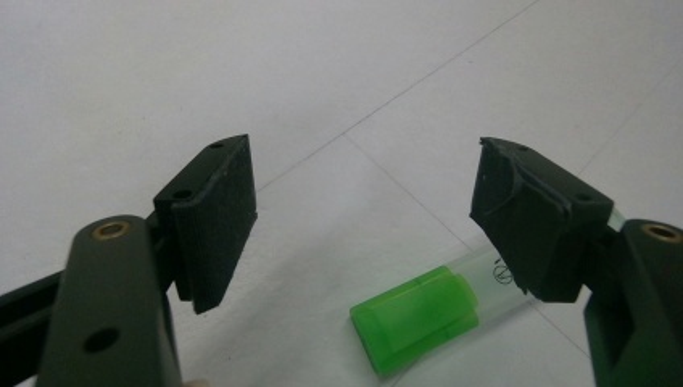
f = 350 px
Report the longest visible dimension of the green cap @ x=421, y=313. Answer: 4 centimeters.
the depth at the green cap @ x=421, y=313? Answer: 12 centimeters.
